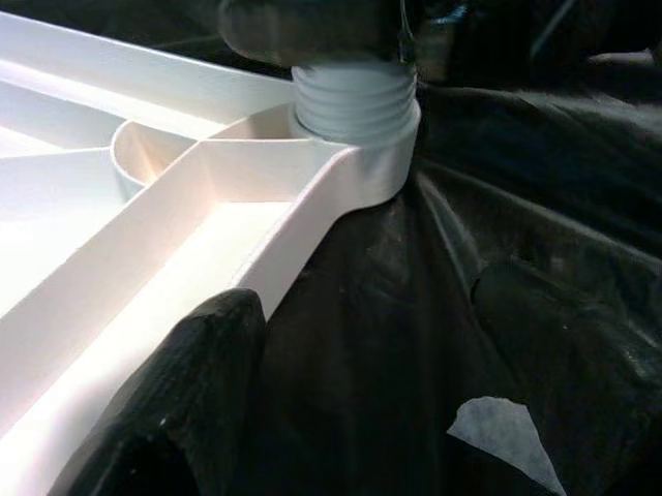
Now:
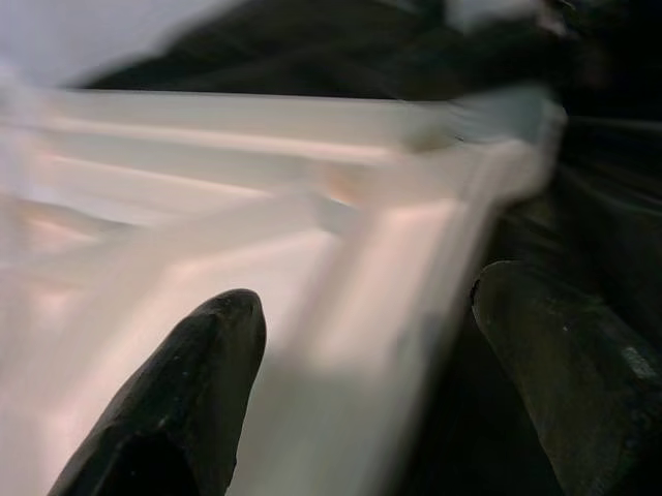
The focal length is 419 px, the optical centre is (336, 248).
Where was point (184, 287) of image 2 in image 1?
out of view
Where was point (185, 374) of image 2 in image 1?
on the gripper
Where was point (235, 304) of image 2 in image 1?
on the gripper
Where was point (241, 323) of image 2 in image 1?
on the gripper
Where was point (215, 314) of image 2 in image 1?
on the gripper
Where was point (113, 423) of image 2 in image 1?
on the gripper
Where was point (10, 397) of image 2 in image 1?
out of view
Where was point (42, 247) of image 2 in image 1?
out of view
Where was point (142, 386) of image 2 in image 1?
on the gripper
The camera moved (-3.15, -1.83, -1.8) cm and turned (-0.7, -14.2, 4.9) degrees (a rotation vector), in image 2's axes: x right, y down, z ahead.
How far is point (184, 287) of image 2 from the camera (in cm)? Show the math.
In image 1: out of view, so can't triangulate
Depth by eye ≈ 19.3 cm
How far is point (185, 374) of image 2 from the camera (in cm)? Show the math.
In image 1: it moves with the camera, so can't triangulate
Depth by eye ≈ 6.4 cm
